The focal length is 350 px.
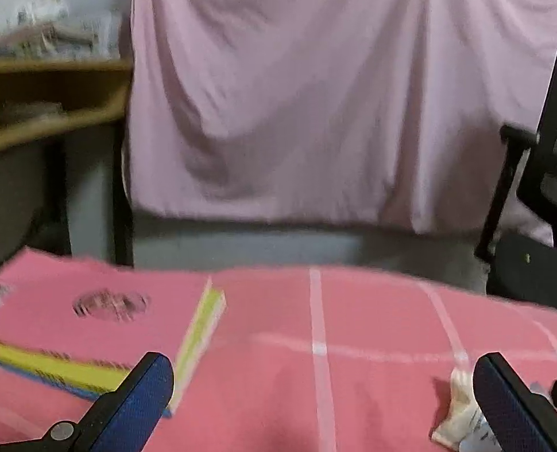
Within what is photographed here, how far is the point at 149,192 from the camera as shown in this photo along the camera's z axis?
0.96m

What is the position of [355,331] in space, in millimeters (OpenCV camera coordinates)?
(55, 76, 242)

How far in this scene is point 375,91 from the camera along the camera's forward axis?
86.4cm

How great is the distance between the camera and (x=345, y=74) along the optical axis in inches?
34.03

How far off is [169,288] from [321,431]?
164mm

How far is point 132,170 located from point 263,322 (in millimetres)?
822

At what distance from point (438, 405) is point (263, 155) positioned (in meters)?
0.84

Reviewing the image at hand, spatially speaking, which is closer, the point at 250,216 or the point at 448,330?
the point at 448,330

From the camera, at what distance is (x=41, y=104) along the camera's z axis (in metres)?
0.64

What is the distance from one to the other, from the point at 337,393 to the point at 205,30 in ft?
3.10

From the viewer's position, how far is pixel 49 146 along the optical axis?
3.278 feet

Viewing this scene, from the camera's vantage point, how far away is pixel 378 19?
0.80m

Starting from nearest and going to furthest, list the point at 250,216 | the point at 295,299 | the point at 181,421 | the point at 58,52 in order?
the point at 181,421
the point at 295,299
the point at 58,52
the point at 250,216

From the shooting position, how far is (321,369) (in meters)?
0.20

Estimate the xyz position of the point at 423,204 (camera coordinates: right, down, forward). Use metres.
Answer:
(0.393, -0.063, 0.904)

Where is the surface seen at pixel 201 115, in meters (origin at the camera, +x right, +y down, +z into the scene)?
(-0.212, -0.300, 0.906)

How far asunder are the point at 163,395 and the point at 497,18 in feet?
3.72

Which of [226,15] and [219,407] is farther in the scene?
[226,15]

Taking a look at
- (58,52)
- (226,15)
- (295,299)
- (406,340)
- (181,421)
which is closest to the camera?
(181,421)

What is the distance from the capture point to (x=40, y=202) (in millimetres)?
1046

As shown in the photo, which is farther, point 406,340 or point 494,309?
point 494,309

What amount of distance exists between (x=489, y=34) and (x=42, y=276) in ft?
3.65

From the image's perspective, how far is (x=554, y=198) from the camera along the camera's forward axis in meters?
0.65
